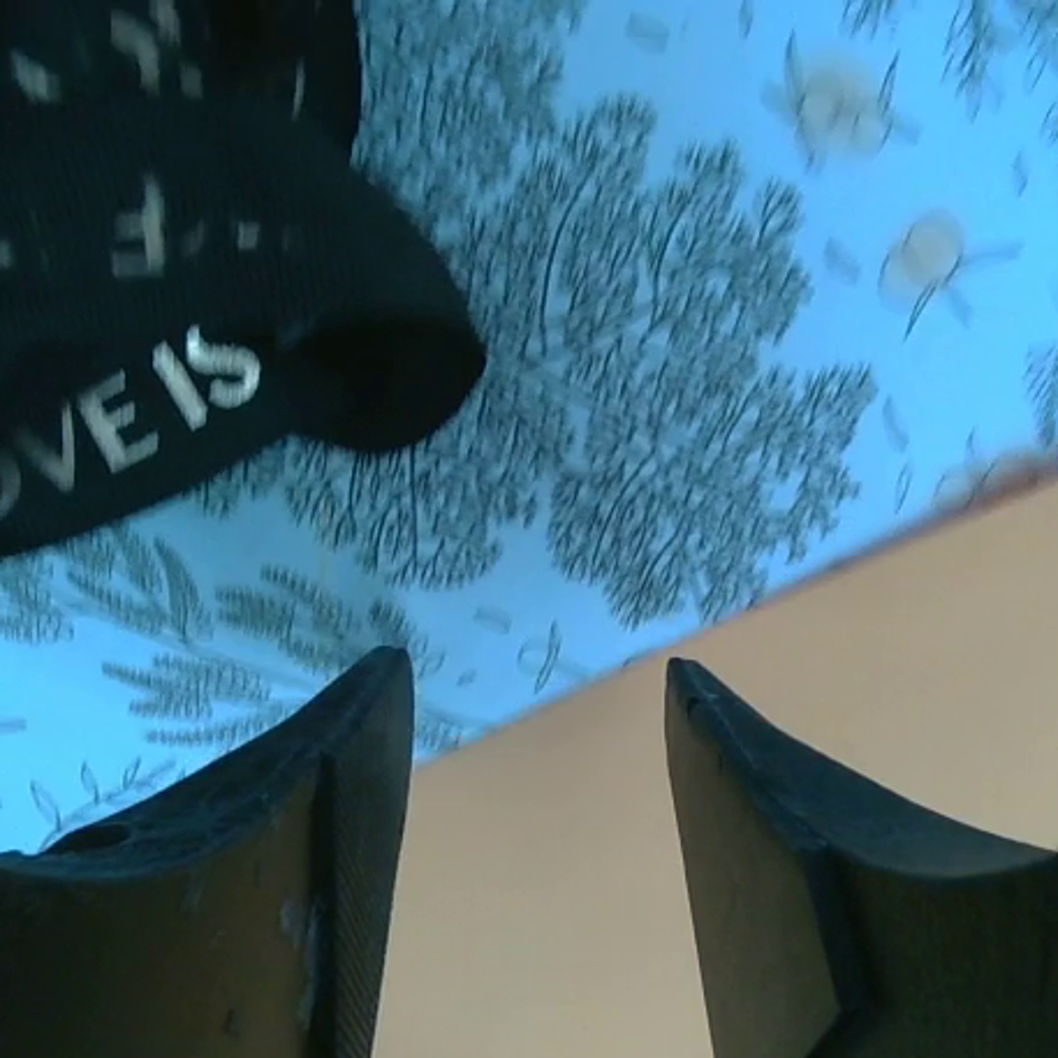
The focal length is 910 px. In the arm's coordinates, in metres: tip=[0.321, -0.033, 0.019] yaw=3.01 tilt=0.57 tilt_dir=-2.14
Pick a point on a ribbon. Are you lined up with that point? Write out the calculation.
Ribbon: pixel (52, 299)
Going straight down, the gripper lands at: (522, 647)
Offset right in the picture: about -0.059 m
Offset up in the picture: about 0.063 m
Picture right, in the arm's axes = (cos(yaw), sin(yaw)) = (cos(3.01), sin(3.01)) = (-0.991, 0.131)
Picture up, in the arm's axes = (-sin(yaw), cos(yaw)) = (-0.131, -0.991)
Move = offset right * picture right + offset up * picture up = -0.059 * (-0.991, 0.131) + 0.063 * (-0.131, -0.991) = (0.050, -0.070) m
New position = tip + move = (0.321, -0.033) + (0.050, -0.070) = (0.371, -0.103) m
Length of the move = sqrt(0.050^2 + (-0.070)^2) = 0.086 m
Lined up (within 0.02 m)? 0.086 >= 0.02, so no
